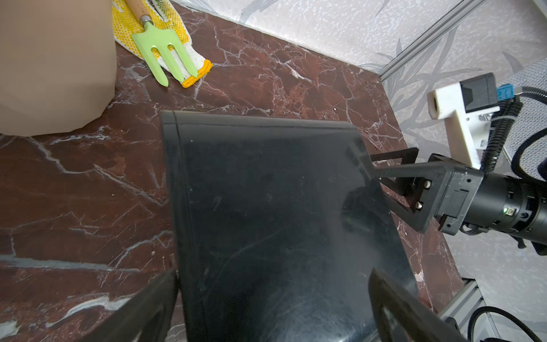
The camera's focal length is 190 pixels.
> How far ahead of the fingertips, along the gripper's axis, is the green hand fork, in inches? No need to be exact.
12 inches
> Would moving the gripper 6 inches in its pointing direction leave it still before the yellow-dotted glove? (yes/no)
yes
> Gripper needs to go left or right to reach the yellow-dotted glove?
left
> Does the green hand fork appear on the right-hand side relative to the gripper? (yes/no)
no
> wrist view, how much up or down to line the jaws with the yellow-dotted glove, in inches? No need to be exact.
6 inches up
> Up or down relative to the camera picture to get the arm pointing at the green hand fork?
up
